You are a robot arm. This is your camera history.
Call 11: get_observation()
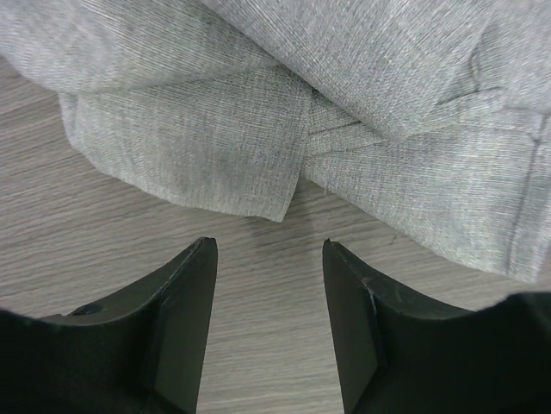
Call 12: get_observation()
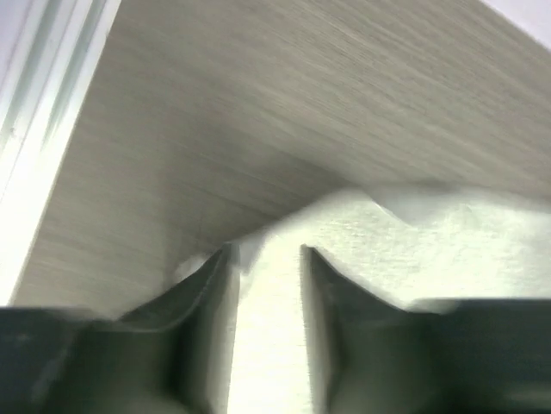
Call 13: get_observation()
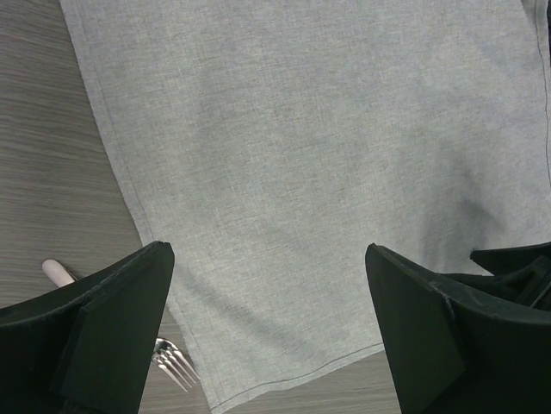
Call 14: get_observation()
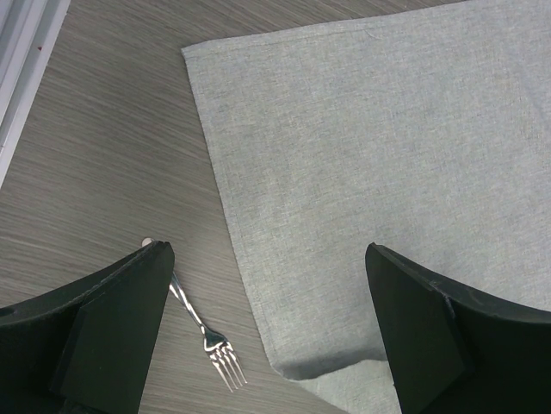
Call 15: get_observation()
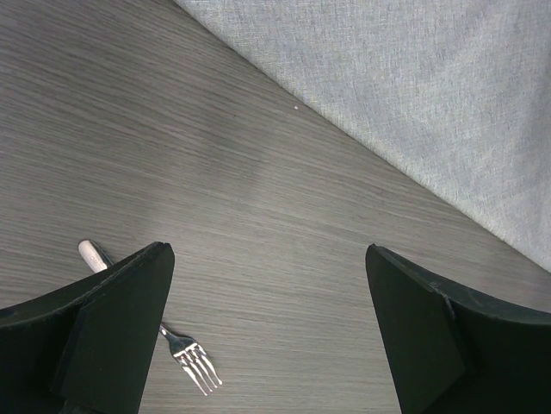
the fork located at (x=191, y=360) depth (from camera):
29.6 centimeters
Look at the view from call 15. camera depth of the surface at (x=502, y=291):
40.1 centimeters
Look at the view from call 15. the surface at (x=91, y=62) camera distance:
21.7 centimeters
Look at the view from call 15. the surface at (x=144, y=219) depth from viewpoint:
25.3 centimeters
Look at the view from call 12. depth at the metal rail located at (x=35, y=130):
24.5 centimeters
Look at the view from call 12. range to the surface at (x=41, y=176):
24.9 centimeters
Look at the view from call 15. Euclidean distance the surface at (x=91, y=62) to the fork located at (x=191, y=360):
24.6 centimeters
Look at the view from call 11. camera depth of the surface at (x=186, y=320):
9.9 centimeters
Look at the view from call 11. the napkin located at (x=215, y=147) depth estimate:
14.8 centimeters
